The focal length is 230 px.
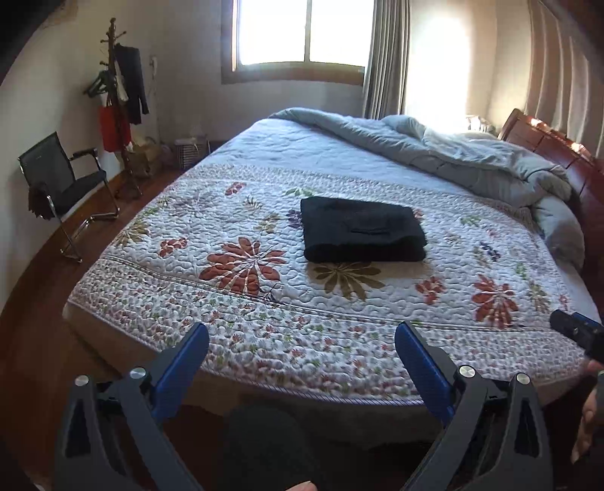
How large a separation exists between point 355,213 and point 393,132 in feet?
3.351

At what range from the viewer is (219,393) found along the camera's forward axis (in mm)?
328

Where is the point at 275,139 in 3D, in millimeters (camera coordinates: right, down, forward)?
(-150, -655, 1180)

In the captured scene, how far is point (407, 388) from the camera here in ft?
1.005

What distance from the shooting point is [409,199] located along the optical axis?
75.0cm

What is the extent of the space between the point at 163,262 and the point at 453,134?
1527 millimetres

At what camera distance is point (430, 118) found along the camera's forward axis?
161.7 cm

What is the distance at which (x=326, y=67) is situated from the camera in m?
1.599

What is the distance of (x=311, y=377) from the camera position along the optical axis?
0.322m

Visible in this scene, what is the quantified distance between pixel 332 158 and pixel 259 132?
1.863ft

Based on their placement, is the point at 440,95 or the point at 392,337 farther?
the point at 440,95

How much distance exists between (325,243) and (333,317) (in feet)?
0.507

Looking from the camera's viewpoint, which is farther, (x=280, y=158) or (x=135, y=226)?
(x=280, y=158)

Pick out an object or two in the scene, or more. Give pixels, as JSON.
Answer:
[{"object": "dark red wooden headboard", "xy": [559, 151]}]

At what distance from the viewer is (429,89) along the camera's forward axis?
143.6 centimetres

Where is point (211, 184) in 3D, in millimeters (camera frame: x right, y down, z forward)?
(-325, -261, 762)

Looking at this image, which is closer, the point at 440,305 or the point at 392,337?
the point at 392,337

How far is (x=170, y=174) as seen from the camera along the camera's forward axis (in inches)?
78.48
